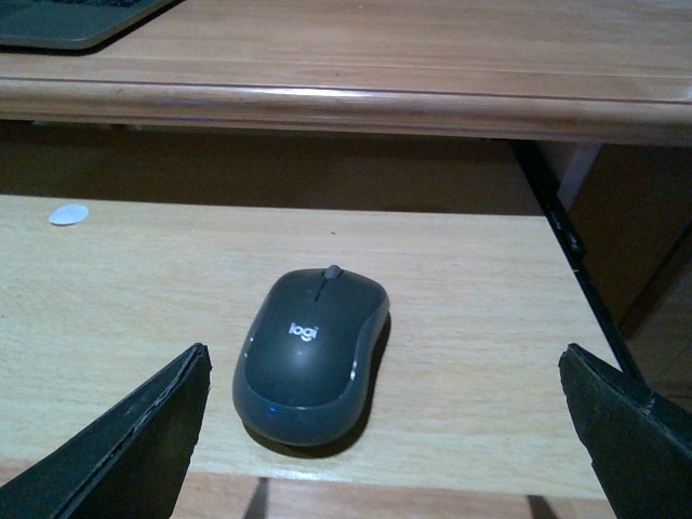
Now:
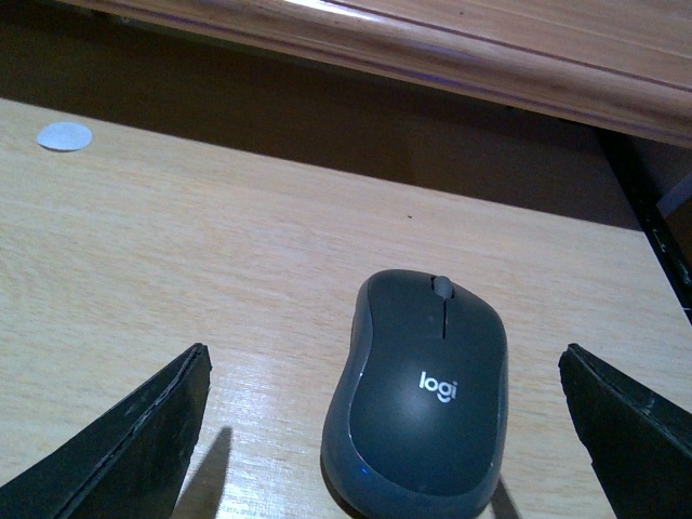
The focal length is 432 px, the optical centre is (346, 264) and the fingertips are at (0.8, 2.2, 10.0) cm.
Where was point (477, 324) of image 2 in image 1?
[348, 290]
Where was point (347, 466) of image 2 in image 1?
[243, 397]
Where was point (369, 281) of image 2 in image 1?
[279, 278]
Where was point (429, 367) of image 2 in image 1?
[298, 320]
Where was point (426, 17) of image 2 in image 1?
[307, 82]
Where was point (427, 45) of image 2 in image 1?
[308, 102]
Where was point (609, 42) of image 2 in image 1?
[462, 73]
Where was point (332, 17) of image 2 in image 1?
[237, 96]
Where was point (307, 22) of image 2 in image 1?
[220, 102]
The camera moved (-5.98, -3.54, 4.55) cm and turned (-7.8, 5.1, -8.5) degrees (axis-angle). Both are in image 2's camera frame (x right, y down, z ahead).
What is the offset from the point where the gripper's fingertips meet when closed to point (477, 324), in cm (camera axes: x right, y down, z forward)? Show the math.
Match in image 1: (348, 290)
Lens distortion: small
Corrected for the turn = (348, 290) rotated by (7.8, -5.1, 8.5) degrees = (310, 228)
Parallax in x = 310 - 477 = -167 px
Pixels from centre = 310 - 346 = -36 px
Depth = (focal length * move right - pixels from centre * move ahead) / parallax = (432 * (-5.98) - (-36) * 4.55) / (-167) = (-2583.36 - (-163.8)) / (-167) = -2419.56 / (-167) = 14.5 cm
Right of the camera = (x - centre x) * depth / focal length = (477 - 346) * 14.5 / 432 = 4.4 cm
Down from the camera = (y - centre y) * depth / focal length = (324 - 264) * 14.5 / 432 = 2.0 cm
Offset = (right, down, depth) - fingertips = (4.4, 2.0, 14.5) - (0.8, 2.2, 10.0) = (3.6, -0.2, 4.5) cm
Between the fingers? no
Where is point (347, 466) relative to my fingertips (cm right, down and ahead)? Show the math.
Match in image 1: (243, 397)
Lens distortion: small
Corrected for the turn = (243, 397) rotated by (7.8, -5.1, 8.5) degrees = (191, 318)
Parallax in x = 191 - 347 = -156 px
Pixels from centre = 191 - 346 = -155 px
Depth = (focal length * move right - pixels from centre * move ahead) / parallax = (432 * (-5.98) - (-155) * 4.55) / (-156) = (-2583.36 - (-705.25)) / (-156) = -1878.11 / (-156) = 12.0 cm
Right of the camera = (x - centre x) * depth / focal length = (347 - 346) * 12.0 / 432 = 0.0 cm
Down from the camera = (y - centre y) * depth / focal length = (466 - 264) * 12.0 / 432 = 5.6 cm
Offset = (right, down, depth) - fingertips = (0.0, 5.6, 12.0) - (0.8, 2.2, 10.0) = (-0.8, 3.4, 2.0) cm
Between the fingers? no
